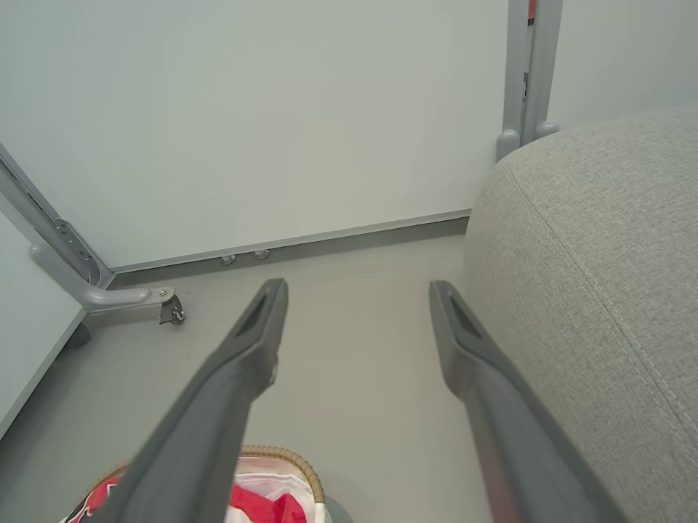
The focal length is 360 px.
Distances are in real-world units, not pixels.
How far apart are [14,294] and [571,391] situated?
3.002 feet

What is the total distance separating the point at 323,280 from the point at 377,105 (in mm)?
386

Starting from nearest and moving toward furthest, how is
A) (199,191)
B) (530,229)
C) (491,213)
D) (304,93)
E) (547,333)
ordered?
(547,333) < (530,229) < (491,213) < (304,93) < (199,191)

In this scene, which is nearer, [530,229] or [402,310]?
[530,229]

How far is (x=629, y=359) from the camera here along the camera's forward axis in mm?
208

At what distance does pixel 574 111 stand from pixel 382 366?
57.0 centimetres

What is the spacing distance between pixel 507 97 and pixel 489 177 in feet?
0.979

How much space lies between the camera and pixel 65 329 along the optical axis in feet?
2.512

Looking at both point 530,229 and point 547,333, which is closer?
point 547,333

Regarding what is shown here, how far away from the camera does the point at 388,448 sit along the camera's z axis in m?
0.514

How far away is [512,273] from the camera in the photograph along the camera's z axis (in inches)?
13.25

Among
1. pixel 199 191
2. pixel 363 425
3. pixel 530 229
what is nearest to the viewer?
pixel 530 229

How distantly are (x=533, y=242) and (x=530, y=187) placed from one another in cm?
7.0

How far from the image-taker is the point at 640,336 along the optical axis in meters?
0.209

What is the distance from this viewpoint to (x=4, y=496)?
1.894ft

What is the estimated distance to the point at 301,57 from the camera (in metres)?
0.614

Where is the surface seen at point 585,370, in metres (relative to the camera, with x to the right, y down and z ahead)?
(0.156, 0.072, 0.230)

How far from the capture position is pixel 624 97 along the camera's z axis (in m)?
0.633

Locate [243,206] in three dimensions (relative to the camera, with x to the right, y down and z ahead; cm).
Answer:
(-23.2, -12.2, 80.3)

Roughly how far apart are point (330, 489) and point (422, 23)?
716mm

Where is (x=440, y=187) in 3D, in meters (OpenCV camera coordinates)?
(0.191, -0.154, 0.758)

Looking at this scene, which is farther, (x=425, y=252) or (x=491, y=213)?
(x=425, y=252)

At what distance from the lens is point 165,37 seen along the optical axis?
59.5cm
